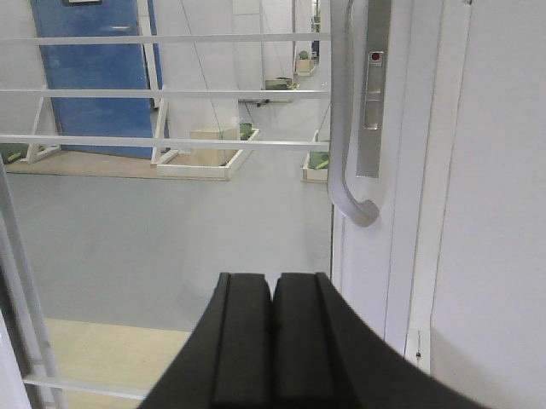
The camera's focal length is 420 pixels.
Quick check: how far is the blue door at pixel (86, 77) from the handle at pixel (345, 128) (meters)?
My estimate is 0.354 meters.
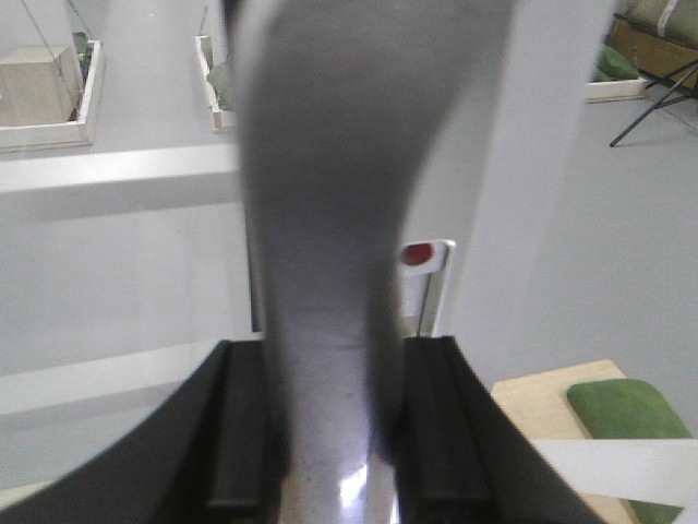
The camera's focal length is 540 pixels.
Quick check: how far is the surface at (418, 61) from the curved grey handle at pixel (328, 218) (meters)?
My estimate is 0.023 meters.
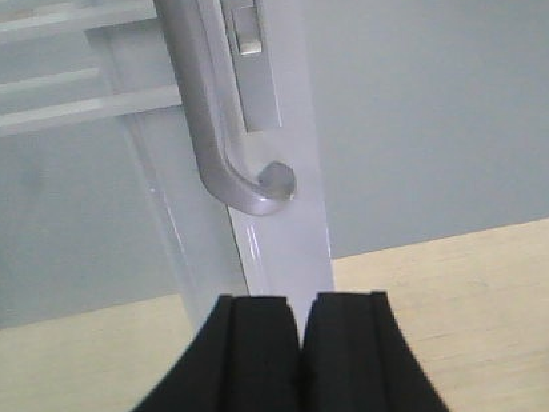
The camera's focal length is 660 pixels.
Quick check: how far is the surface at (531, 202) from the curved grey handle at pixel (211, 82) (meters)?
My estimate is 1.281 meters.
